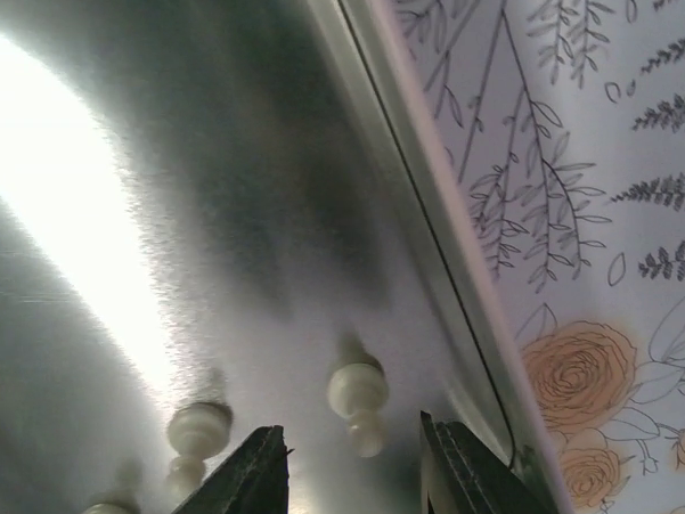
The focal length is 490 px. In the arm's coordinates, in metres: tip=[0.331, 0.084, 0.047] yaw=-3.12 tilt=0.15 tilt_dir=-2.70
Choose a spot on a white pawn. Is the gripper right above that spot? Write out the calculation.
White pawn: pixel (357, 382)
Where the gripper would land: (347, 357)
Error right in the image ≈ 0.002 m
Error up in the image ≈ -0.005 m
Image right, in the arm's axes = (cos(yaw), sin(yaw)) = (cos(-3.12), sin(-3.12)) = (-1.000, -0.022)
Image up, in the arm's axes = (-sin(yaw), cos(yaw)) = (0.022, -1.000)
Move = error right × image right + error up × image up = 0.002 × (-1.000, -0.022) + (-0.005) × (0.022, -1.000) = (-0.002, 0.005) m
New position = tip + move = (0.331, 0.084) + (-0.002, 0.005) = (0.329, 0.089) m
Length of the move = √((-0.002)² + 0.005²) = 0.005 m
Lined up (within 0.02 m)? 0.005 < 0.02, so yes
